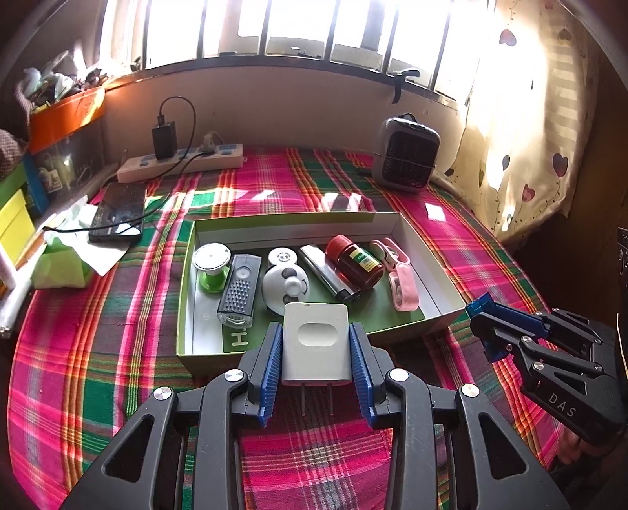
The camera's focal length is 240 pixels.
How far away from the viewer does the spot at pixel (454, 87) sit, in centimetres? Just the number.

44.3

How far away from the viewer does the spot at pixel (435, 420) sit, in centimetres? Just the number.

6.4

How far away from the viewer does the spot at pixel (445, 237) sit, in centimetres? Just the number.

33.8

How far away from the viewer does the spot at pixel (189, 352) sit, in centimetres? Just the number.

15.3

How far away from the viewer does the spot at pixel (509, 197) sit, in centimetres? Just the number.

44.9

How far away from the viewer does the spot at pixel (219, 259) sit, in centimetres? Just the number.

19.3

